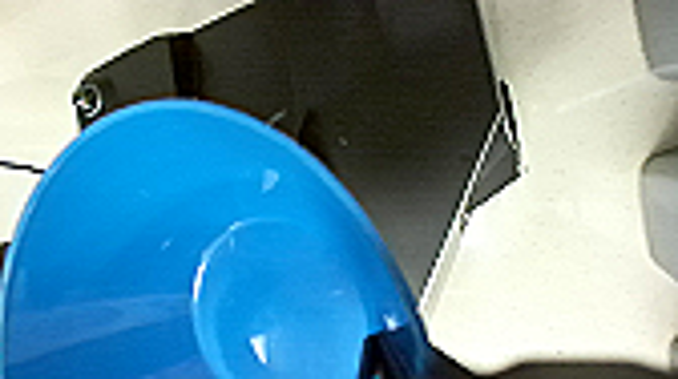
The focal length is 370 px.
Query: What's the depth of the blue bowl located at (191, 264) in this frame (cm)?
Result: 17.8 centimetres
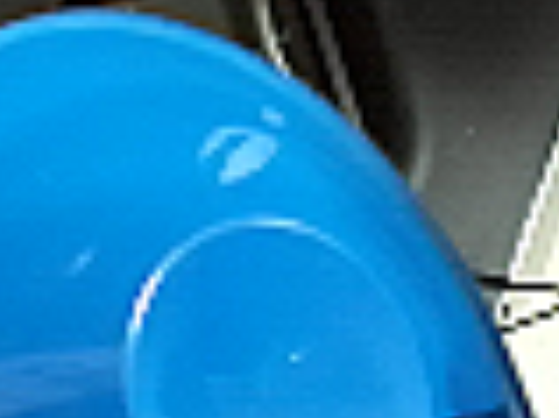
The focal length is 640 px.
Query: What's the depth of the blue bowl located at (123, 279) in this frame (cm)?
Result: 18.3 centimetres
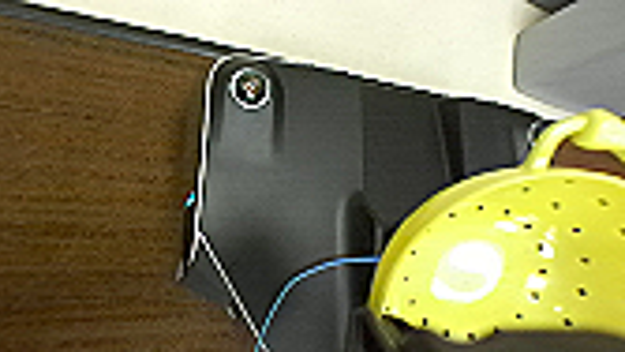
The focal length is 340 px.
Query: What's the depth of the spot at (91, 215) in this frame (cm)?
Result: 58.4 centimetres
